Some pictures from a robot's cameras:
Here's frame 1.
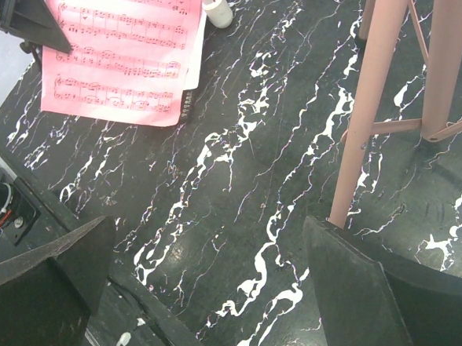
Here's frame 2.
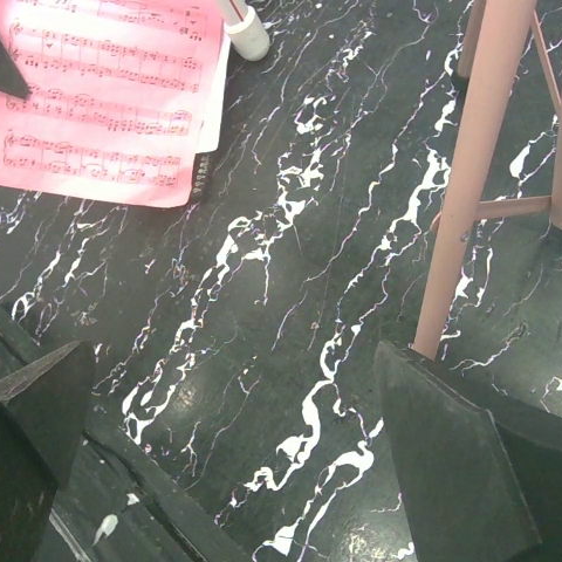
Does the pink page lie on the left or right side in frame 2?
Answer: Left
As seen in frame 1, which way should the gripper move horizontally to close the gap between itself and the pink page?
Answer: Left
